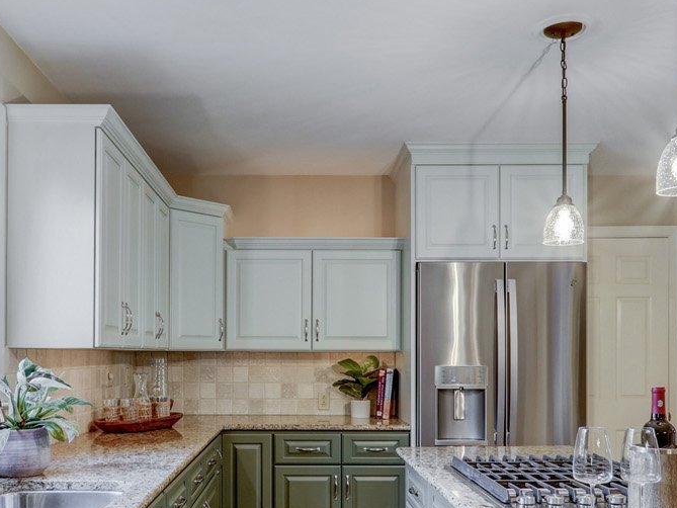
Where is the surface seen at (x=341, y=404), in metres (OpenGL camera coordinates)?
(0.01, -1.01, -4.59)

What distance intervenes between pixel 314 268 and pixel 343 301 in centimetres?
27

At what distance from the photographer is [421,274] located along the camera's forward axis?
4.03m

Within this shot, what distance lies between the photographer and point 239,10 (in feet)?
8.51

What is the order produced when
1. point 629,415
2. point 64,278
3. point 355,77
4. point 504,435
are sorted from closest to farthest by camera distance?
point 64,278, point 355,77, point 504,435, point 629,415

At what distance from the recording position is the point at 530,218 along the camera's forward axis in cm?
412

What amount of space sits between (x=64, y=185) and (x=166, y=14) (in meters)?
0.73

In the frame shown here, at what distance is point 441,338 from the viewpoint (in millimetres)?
3955

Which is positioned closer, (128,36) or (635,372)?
(128,36)

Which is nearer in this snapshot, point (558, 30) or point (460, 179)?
point (558, 30)

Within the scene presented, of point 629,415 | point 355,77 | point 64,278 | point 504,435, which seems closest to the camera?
point 64,278

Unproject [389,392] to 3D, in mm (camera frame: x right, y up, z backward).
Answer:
(308, -878, -4385)

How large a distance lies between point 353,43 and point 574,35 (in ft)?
2.72

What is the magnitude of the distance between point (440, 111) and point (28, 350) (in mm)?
2249

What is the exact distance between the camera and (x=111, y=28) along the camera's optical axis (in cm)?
271

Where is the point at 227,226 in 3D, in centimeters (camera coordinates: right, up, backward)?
(-76, 17, -472)

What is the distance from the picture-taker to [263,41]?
9.34 ft

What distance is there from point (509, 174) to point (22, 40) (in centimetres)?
260

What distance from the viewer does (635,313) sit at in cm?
468

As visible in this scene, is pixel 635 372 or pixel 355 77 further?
pixel 635 372

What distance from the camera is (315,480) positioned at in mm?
3871

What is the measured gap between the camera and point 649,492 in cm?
169

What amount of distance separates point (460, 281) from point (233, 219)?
1.63 m
